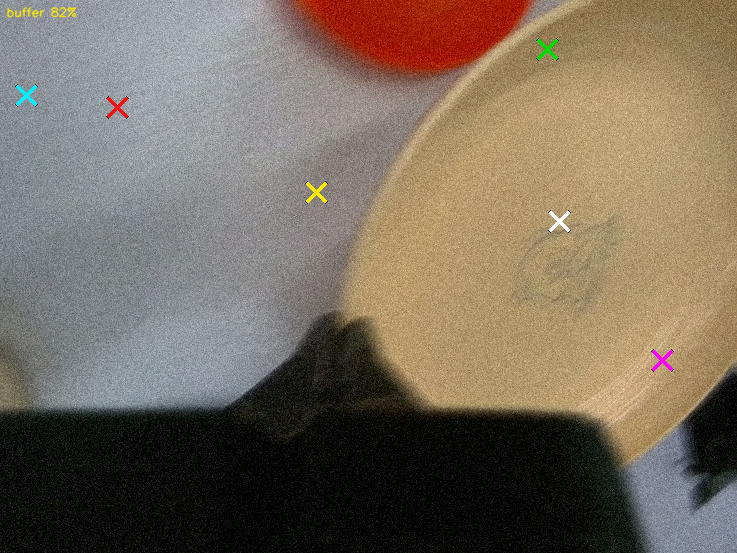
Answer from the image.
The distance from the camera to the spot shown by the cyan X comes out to 18.6 cm.
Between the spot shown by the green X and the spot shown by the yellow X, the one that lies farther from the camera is the spot shown by the yellow X.
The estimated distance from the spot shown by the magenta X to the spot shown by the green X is 15.2 cm.
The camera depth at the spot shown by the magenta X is 21.7 cm.
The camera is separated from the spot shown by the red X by 19.9 cm.
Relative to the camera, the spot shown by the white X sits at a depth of 17.5 cm.
